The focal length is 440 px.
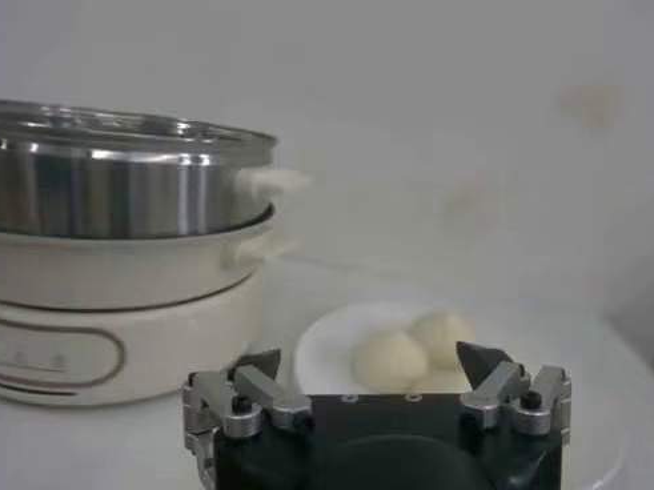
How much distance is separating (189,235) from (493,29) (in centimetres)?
53.7

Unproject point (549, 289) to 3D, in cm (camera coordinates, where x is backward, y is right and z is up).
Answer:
(-68.4, 35.8, -7.2)

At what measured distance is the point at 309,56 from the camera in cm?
69.9

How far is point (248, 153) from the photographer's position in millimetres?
364

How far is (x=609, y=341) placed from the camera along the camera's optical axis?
62.5 cm

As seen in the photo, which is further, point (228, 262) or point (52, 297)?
point (228, 262)

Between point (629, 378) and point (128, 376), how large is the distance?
568 mm

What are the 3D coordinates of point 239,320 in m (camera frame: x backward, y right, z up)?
(-0.414, -0.082, -0.070)

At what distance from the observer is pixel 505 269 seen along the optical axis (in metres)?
0.691

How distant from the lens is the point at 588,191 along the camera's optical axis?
641mm

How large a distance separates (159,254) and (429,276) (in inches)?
19.06

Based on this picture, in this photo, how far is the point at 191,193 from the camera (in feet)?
1.101

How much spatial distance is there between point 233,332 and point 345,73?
458mm

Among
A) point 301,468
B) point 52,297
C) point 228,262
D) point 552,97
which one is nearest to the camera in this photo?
point 301,468

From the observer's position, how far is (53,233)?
0.989 feet

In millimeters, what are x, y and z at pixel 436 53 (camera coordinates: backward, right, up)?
(-645, 162, 283)

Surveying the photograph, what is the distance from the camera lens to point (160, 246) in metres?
0.334

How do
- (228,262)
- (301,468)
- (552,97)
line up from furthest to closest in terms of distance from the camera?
1. (552,97)
2. (228,262)
3. (301,468)

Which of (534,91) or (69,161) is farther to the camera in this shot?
(534,91)

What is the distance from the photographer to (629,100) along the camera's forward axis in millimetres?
604

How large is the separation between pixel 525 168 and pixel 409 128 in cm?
18.7

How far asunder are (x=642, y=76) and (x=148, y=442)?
0.747 m

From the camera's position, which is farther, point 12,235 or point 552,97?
point 552,97
